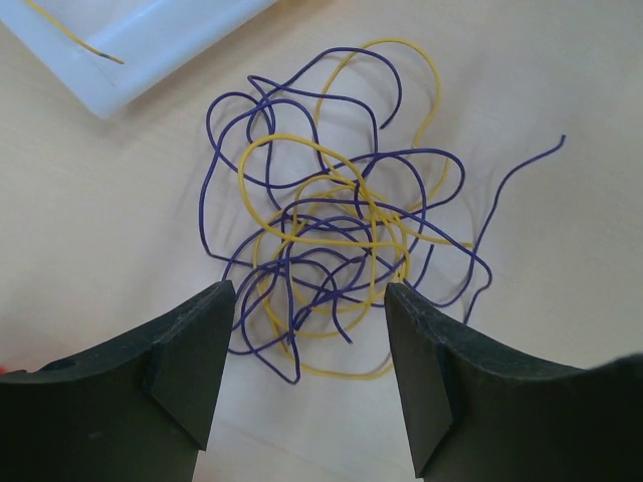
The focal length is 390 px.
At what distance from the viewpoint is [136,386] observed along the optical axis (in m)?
0.07

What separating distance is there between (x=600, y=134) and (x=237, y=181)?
21.6 cm

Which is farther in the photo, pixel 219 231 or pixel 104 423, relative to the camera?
pixel 219 231

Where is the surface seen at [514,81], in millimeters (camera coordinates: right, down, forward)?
(112, -97, 229)

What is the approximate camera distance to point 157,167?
209 millimetres

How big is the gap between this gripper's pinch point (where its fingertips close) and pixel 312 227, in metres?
0.07

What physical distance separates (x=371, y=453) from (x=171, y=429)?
0.16 metres

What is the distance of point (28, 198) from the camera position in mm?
202

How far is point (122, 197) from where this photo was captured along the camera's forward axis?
0.678ft

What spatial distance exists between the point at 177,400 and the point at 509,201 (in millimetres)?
205

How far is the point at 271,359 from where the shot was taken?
0.21 metres

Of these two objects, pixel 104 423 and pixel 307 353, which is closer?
pixel 104 423

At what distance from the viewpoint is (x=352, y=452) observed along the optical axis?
21.6 centimetres

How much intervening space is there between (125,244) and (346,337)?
128 mm

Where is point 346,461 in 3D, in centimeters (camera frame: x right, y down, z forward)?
(1.2, 11.8, 21.5)

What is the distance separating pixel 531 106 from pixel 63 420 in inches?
10.22

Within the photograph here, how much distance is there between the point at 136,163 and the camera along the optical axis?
0.681 ft

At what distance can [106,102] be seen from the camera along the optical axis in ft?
0.58

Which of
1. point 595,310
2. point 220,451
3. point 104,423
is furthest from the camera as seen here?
point 595,310

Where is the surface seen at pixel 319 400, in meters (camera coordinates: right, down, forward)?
(-0.002, 0.084, 0.214)

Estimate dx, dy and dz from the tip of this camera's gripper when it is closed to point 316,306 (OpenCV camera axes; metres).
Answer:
(0.002, 0.017, 0.066)

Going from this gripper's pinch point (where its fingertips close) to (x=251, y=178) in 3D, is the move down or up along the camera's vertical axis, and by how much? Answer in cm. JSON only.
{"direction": "up", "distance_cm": 5.2}

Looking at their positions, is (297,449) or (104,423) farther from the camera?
(297,449)

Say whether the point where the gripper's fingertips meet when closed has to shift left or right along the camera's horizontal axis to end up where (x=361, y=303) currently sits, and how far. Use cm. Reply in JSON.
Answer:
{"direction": "right", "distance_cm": 2.6}

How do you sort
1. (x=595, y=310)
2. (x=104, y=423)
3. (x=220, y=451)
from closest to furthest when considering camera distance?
(x=104, y=423) < (x=220, y=451) < (x=595, y=310)

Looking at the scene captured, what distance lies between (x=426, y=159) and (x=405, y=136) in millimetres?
18

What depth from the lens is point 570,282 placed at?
230 mm
